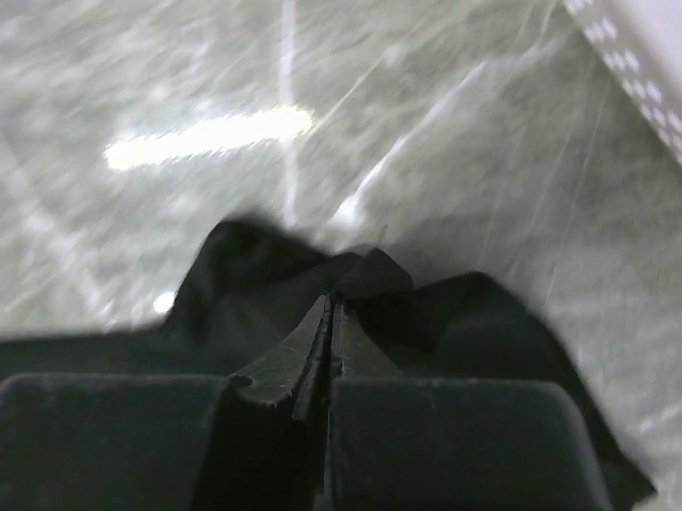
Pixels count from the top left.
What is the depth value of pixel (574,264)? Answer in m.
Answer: I'd estimate 0.180 meters.
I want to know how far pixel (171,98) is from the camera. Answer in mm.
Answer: Close to 175 millimeters.
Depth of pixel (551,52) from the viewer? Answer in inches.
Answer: Looks like 6.1 inches.
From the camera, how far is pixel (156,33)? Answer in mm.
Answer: 167 millimeters, roughly.
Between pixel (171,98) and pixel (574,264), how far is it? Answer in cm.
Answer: Roughly 18.6 centimeters in a straight line.
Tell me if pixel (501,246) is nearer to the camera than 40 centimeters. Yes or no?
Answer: Yes.
